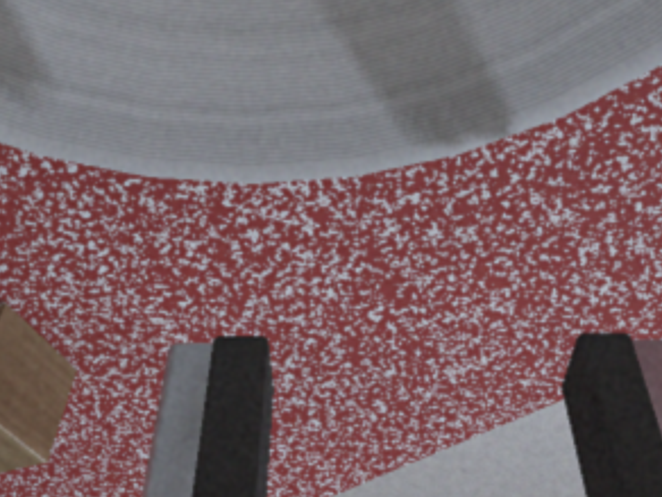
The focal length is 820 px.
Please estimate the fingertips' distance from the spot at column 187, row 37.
5.3 cm
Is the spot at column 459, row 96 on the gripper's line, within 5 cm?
yes
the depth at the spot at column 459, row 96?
10.8 cm
